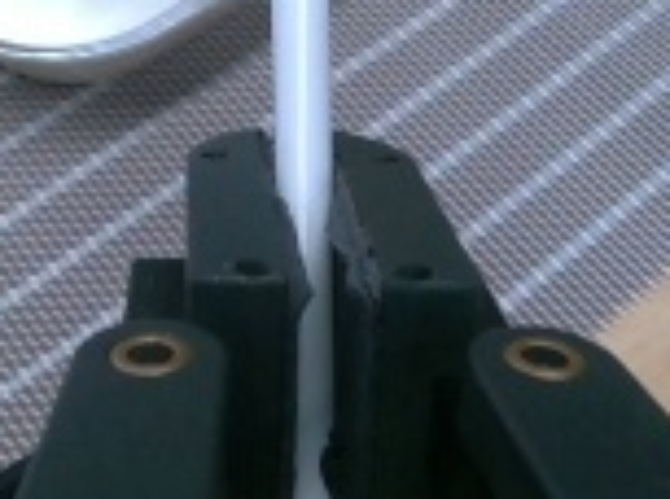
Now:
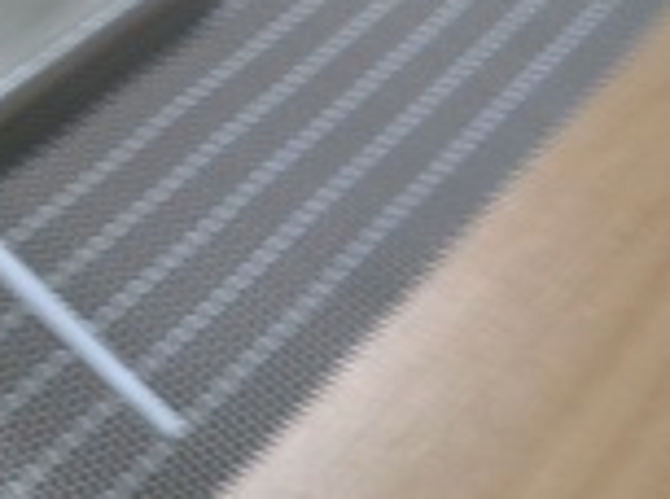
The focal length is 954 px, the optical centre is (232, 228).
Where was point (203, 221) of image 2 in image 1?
[537, 85]
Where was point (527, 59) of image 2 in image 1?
out of view
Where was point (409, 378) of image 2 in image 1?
out of view
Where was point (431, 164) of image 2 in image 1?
out of view
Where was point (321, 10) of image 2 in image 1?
out of view
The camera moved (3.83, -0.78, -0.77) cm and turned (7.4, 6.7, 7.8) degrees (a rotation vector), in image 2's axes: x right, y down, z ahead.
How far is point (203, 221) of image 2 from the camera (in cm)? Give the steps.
In image 1: (537, 85)
Lens distortion: small
Without the rotation = (537, 85) rotated by (-7.4, -6.7, -7.8) degrees = (402, 180)
Shift in x = 402 - 203 = 199 px
Pixels from centre = 402 - 232 = 170 px
Depth = (focal length * move right - pixels from centre * move ahead) / shift = (954 * 3.83 - 170 * (-0.77)) / 199 = (3653.82 - (-130.9)) / 199 = 3784.72 / 199 = 19.0 cm
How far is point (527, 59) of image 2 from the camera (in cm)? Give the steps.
In image 1: out of view, so can't triangulate
Estimated depth ~ 21.6 cm
